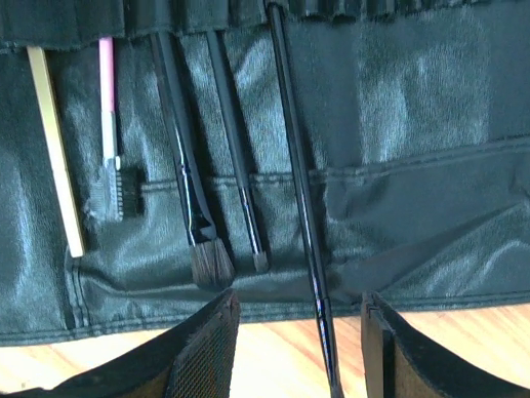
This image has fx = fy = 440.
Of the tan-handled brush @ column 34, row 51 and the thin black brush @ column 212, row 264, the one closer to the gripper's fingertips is the thin black brush.
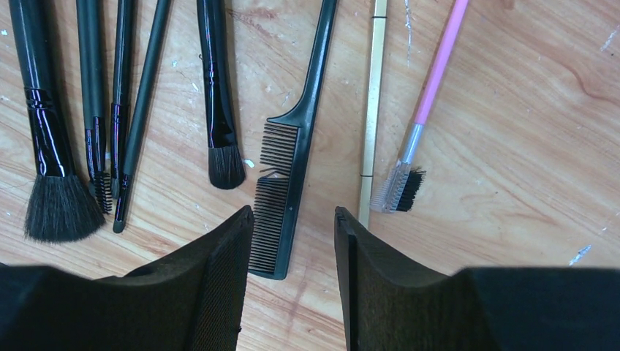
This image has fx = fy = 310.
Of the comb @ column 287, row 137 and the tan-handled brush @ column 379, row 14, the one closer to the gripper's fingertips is the comb.
